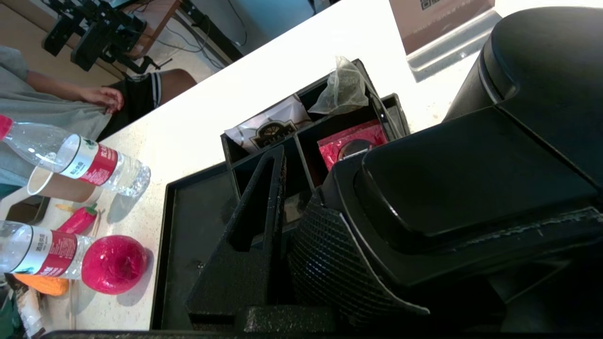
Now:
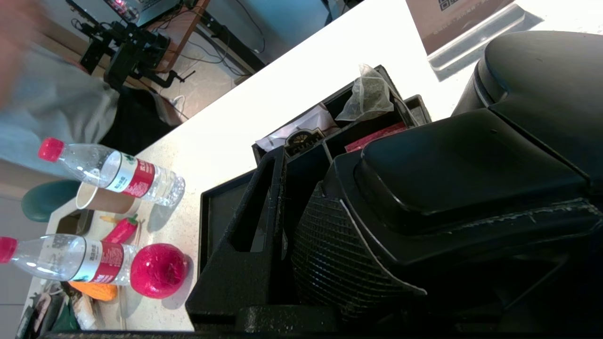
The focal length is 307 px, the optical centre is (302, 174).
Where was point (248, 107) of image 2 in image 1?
[222, 97]
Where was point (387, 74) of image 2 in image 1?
[364, 68]
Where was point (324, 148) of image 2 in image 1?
[296, 141]
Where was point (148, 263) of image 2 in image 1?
[102, 256]
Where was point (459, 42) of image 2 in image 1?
[437, 44]
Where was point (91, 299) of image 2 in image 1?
[38, 293]
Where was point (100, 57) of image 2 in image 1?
[68, 36]
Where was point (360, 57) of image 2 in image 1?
[339, 53]
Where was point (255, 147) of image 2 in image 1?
[224, 137]
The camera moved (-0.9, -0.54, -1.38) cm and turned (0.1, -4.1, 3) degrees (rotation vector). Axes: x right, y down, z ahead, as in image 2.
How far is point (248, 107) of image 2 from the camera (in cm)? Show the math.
Match in image 1: (222, 97)
Lens distortion: small
Without the rotation = (222, 97) rotated by (-0.1, 4.1, -3) degrees = (241, 102)
Parallax in x = 241 - 248 = -7 px, too small to triangulate
Estimated depth ≈ 56.3 cm
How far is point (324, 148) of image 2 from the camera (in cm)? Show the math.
Match in image 1: (296, 141)
Lens distortion: small
Without the rotation = (296, 141) rotated by (-0.1, 4.1, -3) degrees = (316, 141)
Parallax in x = 316 - 324 = -8 px, too small to triangulate
Estimated depth ≈ 32.2 cm
